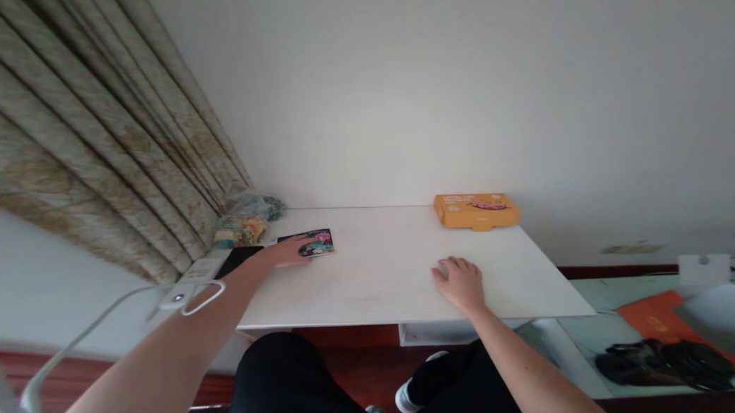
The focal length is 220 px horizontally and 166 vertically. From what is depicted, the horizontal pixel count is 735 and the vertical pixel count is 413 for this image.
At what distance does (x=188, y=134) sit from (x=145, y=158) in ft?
0.443

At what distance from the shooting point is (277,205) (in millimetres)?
743

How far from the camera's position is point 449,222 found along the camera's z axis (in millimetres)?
635

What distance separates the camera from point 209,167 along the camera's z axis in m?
0.585

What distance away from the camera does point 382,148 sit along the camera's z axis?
1.205 metres

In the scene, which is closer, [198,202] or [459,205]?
[198,202]

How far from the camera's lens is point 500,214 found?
2.090 ft

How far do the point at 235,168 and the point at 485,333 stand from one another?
2.533 ft

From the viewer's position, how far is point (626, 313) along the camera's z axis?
24.10 inches

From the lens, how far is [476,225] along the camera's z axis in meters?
0.637

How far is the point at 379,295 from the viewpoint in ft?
1.505

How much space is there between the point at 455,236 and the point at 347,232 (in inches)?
13.16

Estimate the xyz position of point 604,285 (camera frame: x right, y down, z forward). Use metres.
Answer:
(0.842, 0.374, 0.720)

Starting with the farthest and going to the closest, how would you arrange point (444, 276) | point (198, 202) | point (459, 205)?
1. point (459, 205)
2. point (198, 202)
3. point (444, 276)

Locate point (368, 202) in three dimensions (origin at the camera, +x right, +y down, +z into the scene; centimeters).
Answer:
(0.8, -2.7, 121.8)

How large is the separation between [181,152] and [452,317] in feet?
2.448

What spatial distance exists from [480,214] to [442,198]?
134 millimetres

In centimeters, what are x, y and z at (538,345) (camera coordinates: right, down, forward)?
(53.5, 57.7, 64.6)

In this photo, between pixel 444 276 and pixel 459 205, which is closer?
pixel 444 276

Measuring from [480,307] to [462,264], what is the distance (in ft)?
0.424

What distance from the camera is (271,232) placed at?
70.3 centimetres

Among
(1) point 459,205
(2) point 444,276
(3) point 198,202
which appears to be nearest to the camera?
(2) point 444,276
